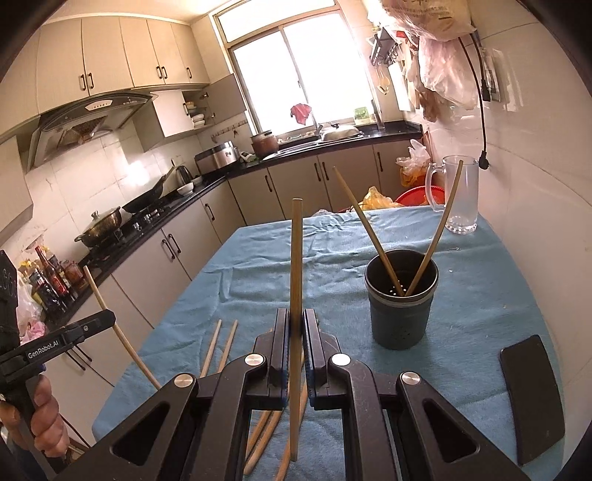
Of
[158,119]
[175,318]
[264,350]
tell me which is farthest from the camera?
[158,119]

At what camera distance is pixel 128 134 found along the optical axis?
1260 mm

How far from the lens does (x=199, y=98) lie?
5.663ft

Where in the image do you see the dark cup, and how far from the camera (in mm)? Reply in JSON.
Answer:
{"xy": [401, 299], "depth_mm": 193}

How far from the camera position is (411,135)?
1.102 meters

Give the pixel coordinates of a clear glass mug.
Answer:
(459, 192)

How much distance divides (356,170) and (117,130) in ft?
5.971

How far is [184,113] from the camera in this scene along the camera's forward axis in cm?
148.3

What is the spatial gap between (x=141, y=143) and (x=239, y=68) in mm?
1161

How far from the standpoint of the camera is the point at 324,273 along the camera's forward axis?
41.4 cm

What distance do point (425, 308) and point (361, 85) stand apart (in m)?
1.986

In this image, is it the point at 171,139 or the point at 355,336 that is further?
the point at 171,139

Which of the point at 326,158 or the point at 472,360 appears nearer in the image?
the point at 472,360

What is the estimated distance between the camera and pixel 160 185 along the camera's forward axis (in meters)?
1.151

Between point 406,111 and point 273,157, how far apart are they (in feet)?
3.522

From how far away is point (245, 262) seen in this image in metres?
0.531

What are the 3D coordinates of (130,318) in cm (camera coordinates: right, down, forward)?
(-76.2, 29.6, 84.7)

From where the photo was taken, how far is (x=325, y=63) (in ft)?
4.626

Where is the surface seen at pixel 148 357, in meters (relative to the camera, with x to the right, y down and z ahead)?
(-0.274, 0.195, 0.339)
